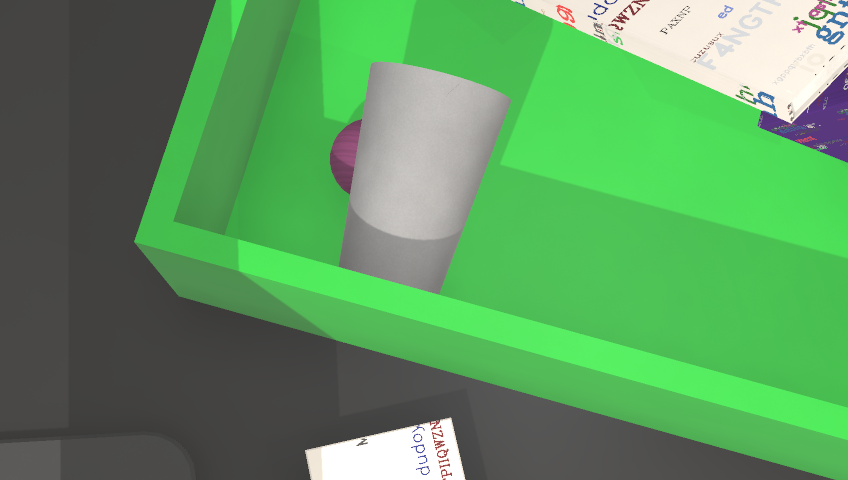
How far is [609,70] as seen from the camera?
30.29 inches

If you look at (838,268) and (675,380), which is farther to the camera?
(838,268)

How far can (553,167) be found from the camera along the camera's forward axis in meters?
0.756

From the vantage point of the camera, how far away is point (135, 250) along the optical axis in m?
0.748

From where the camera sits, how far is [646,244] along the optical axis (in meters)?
0.746

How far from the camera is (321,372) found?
0.733m

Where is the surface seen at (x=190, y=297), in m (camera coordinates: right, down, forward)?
(-0.121, 0.030, 0.735)

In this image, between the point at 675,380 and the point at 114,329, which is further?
the point at 114,329

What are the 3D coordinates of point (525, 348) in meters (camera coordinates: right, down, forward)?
(0.044, 0.047, 0.615)

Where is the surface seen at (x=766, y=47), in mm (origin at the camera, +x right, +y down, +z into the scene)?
(147, -83, 608)

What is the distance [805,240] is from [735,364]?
0.077m

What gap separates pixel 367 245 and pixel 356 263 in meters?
0.010

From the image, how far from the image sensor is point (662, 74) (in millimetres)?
769

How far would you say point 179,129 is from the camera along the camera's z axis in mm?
638

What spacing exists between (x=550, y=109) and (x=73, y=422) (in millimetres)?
299

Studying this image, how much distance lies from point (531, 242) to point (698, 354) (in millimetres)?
104

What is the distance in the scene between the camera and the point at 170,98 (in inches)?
30.22

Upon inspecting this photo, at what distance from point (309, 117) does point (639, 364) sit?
246mm

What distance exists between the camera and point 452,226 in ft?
2.200

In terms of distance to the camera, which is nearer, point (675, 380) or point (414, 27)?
point (675, 380)

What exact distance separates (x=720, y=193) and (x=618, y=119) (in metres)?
0.067
